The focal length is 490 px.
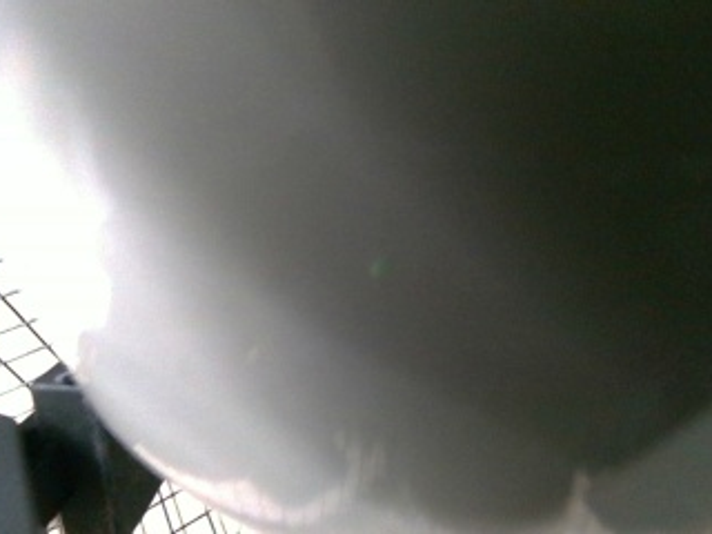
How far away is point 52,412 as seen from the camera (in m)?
0.071

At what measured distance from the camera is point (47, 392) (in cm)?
7.0

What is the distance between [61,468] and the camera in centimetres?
7.0

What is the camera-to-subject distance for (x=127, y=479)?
0.247 ft

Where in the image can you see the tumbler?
(457, 223)
